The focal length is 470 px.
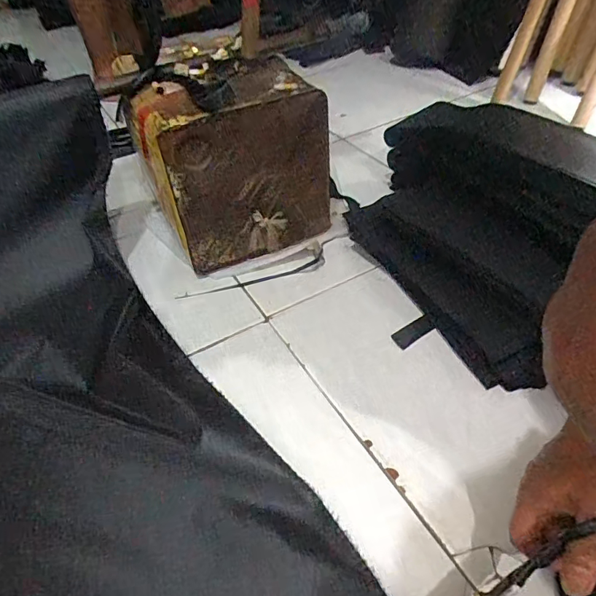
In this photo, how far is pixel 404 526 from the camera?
434 mm

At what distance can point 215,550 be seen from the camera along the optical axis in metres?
0.43

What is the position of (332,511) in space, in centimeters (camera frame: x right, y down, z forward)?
(3.3, 20.0, 44.3)

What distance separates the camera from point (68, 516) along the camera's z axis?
1.462 feet

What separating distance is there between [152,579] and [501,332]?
0.45 metres

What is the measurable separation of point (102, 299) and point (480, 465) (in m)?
0.50

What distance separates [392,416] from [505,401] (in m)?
0.13

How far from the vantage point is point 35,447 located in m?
0.48

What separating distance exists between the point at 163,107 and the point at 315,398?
1.425 ft

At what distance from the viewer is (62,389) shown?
21.00 inches

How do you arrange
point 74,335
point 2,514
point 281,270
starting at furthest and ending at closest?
1. point 281,270
2. point 74,335
3. point 2,514

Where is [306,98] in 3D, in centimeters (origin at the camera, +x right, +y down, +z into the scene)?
(1.1, -26.1, 61.7)

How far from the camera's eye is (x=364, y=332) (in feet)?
2.04

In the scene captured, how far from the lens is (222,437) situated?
1.644 ft

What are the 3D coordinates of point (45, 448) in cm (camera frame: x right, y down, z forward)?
(-25.9, 15.4, 48.3)

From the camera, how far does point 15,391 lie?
0.52 m

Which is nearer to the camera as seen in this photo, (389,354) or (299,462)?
(299,462)

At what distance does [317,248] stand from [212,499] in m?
0.40

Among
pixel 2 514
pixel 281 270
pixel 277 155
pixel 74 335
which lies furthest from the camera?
pixel 281 270

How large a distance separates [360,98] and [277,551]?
101.3 centimetres

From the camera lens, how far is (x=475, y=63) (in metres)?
1.30

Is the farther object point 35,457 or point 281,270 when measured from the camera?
point 281,270

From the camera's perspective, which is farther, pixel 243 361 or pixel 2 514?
pixel 243 361
